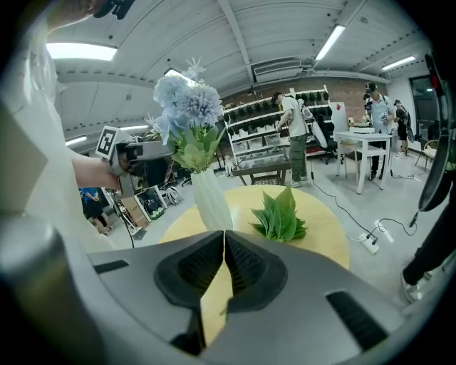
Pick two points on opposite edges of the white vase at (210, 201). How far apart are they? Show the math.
True span: about 5.9 cm
Edge pixels: (197, 206), (224, 197)
Span in pixels = sqrt((224 - 197)^2 + (206 - 197)^2) = 28 px
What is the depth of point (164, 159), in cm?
22.9
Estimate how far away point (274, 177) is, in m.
1.51
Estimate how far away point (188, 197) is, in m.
2.60
